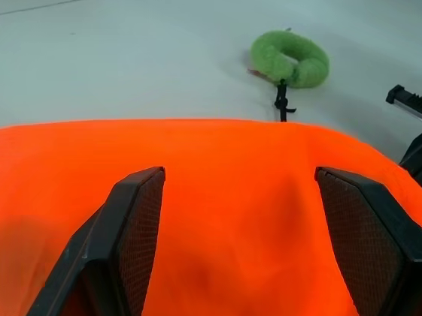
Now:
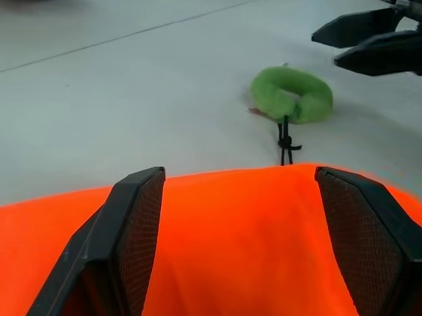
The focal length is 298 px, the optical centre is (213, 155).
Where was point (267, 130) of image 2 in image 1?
[264, 91]
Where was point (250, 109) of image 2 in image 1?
[250, 70]
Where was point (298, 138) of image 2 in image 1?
[293, 101]
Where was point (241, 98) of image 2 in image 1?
[241, 59]
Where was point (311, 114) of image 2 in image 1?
[307, 79]
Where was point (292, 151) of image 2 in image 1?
[287, 112]
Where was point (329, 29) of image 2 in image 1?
moved
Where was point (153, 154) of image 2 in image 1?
[156, 104]
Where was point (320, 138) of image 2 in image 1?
[313, 102]
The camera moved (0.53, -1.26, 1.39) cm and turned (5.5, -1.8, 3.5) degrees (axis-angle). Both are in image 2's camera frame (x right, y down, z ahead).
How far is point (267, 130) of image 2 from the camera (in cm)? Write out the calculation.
Match in image 1: (264, 91)
Lens distortion: small
Without the rotation = (264, 91) rotated by (-5.5, 1.8, -3.5) degrees = (270, 117)
Parallax in y = 117 - 130 = -13 px
Pixels from centre = 117 - 155 = -38 px
Depth = (focal length · move down - pixels from centre · move ahead) / parallax = (298 · (-1.26) - (-38) · 1.39) / (-13) = (-375.48 - (-52.82)) / (-13) = -322.66 / (-13) = 24.8 cm
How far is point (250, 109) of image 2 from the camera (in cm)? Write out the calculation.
Match in image 1: (250, 70)
Lens distortion: small
Without the rotation = (250, 70) rotated by (-5.5, 1.8, -3.5) degrees = (254, 98)
Parallax in y = 98 - 109 = -11 px
Pixels from centre = 98 - 155 = -57 px
Depth = (focal length · move down - pixels from centre · move ahead) / parallax = (298 · (-1.26) - (-57) · 1.39) / (-11) = (-375.48 - (-79.23)) / (-11) = -296.25 / (-11) = 26.9 cm
